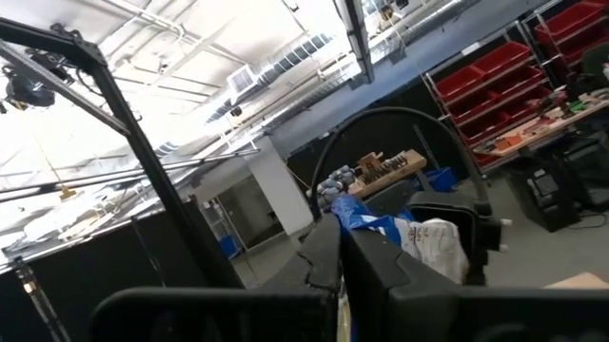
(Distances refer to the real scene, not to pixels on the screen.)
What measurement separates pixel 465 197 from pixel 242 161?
513.0cm

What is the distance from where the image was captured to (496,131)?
12.615ft

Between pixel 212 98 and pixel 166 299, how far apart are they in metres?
4.326

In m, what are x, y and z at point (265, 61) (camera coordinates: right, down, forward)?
(-0.507, -1.402, 3.846)

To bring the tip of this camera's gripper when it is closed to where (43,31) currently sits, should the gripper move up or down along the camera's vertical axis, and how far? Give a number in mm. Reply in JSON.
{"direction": "up", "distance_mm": 287}

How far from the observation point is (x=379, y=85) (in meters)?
4.561

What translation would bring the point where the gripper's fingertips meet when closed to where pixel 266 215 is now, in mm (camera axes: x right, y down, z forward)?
(-649, 680, 4985)

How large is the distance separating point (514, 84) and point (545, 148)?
5.301 feet

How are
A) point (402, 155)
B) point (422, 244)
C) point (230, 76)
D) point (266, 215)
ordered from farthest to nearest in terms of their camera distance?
point (266, 215) → point (230, 76) → point (402, 155) → point (422, 244)

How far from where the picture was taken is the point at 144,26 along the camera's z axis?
254.9 centimetres

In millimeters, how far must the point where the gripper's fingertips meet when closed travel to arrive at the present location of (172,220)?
675

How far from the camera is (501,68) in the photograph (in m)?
3.770

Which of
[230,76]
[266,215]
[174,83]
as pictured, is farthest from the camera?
[266,215]

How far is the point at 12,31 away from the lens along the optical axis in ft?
1.702

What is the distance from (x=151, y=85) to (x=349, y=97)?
8.995ft

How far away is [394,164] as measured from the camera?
2917 millimetres

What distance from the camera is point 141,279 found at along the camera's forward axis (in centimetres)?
249.6

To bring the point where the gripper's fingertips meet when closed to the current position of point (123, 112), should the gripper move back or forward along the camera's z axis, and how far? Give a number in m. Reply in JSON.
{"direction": "forward", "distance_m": 0.576}

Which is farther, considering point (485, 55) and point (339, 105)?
point (339, 105)

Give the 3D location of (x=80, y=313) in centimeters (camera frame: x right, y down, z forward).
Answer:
(-150.5, 93.8, 203.4)

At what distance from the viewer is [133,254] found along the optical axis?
8.355ft

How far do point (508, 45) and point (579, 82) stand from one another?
1414mm

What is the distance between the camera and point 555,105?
8.701 feet

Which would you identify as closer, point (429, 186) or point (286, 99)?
point (429, 186)

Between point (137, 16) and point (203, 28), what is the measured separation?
0.665 metres

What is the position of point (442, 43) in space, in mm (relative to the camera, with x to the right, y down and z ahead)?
(1910, -1806, 4244)

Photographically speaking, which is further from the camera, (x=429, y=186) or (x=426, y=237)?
(x=429, y=186)
